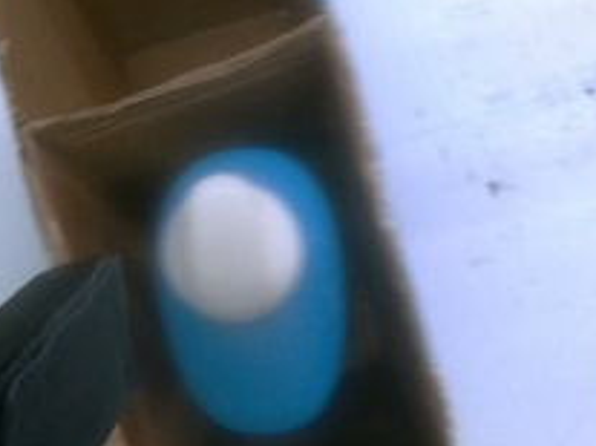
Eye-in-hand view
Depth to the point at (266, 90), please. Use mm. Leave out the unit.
206
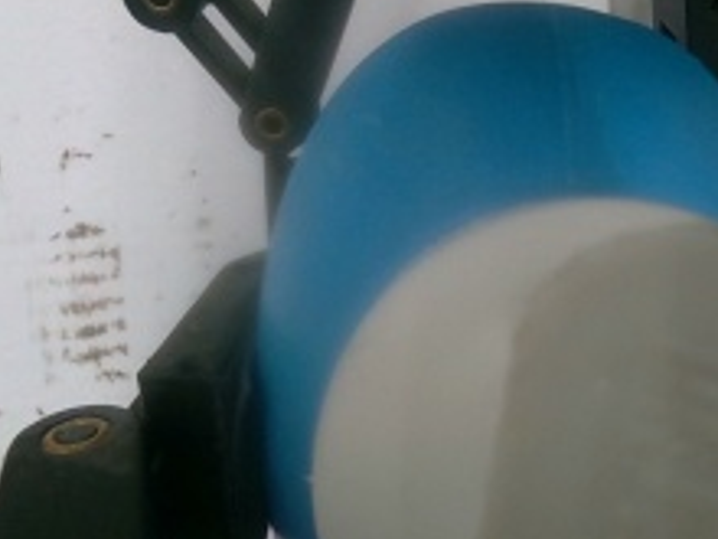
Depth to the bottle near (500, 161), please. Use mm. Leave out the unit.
64
